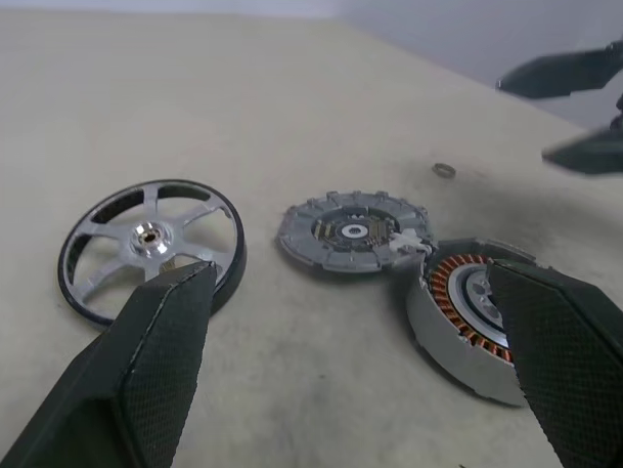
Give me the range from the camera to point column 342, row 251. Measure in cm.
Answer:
Roughly 21 cm from the viewpoint.
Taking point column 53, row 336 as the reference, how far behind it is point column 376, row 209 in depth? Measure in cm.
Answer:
Depth difference is 8 cm.
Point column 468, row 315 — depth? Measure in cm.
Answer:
Roughly 18 cm.
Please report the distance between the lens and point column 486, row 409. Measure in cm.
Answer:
Point column 486, row 409 sits about 17 cm away.
